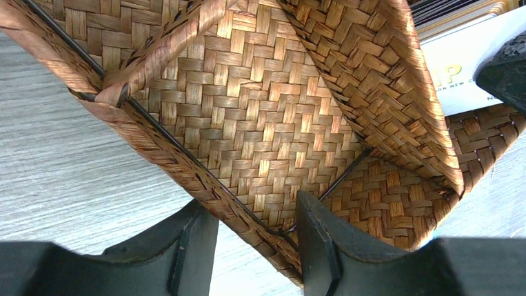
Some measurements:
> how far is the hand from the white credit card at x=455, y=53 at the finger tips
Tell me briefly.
Around 0.129 m, I'd say.
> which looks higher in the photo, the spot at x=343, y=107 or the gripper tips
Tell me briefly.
In the photo, the spot at x=343, y=107 appears higher than the gripper tips.
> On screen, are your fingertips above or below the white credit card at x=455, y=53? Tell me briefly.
In the picture, the fingertips are below the white credit card at x=455, y=53.
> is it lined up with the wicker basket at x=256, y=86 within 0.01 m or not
No.
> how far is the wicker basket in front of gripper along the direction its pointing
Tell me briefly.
Still 0.057 m.
